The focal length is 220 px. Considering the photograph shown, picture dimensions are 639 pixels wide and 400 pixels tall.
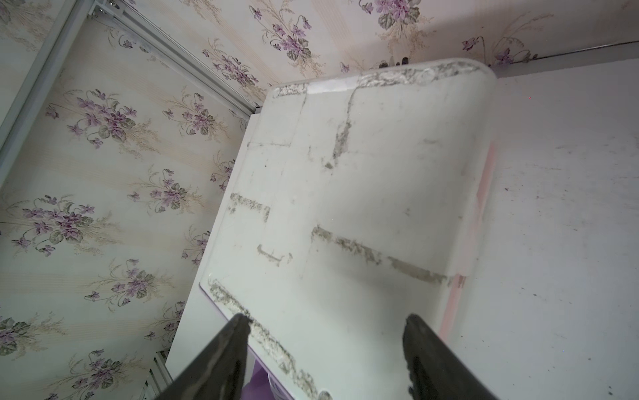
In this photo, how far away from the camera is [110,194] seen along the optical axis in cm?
52.6

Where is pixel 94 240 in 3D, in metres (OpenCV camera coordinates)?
(-0.519, 0.089, 0.514)

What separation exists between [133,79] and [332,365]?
69.4 cm

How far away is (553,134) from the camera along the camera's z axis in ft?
0.88

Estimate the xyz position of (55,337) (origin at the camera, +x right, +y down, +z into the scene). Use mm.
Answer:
(-577, 281, 488)

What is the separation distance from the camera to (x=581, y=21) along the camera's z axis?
0.27 metres

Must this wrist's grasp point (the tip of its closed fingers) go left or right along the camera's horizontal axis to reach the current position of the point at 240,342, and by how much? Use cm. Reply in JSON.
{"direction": "left", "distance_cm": 3.2}

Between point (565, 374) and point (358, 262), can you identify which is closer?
point (358, 262)

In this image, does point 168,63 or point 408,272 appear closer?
point 408,272

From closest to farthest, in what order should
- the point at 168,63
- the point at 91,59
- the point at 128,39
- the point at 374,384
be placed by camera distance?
the point at 374,384 → the point at 91,59 → the point at 128,39 → the point at 168,63

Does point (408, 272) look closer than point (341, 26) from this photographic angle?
Yes

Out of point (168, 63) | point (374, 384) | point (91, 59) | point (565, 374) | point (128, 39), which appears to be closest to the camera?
point (374, 384)

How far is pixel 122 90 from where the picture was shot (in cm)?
51.5

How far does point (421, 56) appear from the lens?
37.4cm

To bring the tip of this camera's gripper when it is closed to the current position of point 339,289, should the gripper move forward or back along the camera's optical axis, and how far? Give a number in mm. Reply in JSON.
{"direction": "forward", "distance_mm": 26}

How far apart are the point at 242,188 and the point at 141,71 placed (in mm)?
558

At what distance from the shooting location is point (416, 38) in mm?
349

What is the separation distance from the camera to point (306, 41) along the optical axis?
1.385 ft

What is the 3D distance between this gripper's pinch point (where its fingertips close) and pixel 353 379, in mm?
37

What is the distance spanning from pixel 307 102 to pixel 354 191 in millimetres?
86

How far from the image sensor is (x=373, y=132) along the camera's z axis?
0.13 metres

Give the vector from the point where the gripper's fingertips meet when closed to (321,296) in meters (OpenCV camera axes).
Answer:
(0.000, 0.001, 0.031)

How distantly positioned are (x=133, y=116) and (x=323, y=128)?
601 millimetres

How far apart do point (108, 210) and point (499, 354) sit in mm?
759

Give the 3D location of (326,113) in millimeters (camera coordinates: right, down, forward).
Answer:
(5, -57, 161)

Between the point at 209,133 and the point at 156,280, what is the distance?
0.41m

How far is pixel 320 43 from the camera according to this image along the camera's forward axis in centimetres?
41.6
